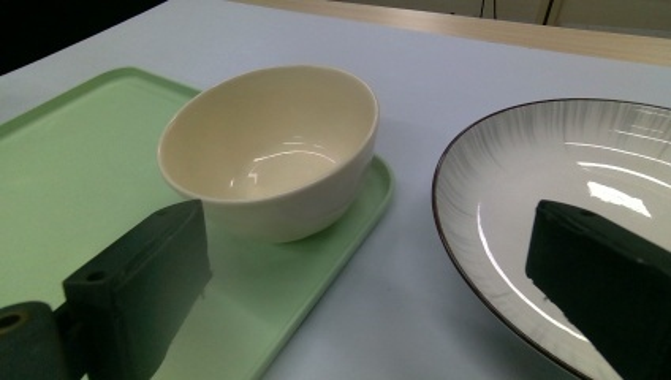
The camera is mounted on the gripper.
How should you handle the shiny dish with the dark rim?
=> Grip it gently but securely by the rim and keep it level, as it may be breakable and slippery.
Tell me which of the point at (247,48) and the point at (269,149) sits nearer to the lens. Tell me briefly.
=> The point at (269,149), it seems.
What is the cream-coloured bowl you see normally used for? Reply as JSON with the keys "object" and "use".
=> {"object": "bowl", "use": "holding food such as soup, rice or cereal"}
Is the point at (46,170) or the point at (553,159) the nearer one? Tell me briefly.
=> The point at (553,159) is in front.
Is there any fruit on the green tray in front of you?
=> No, there isn't.
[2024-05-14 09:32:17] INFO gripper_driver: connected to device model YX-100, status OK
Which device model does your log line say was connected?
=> YX-100
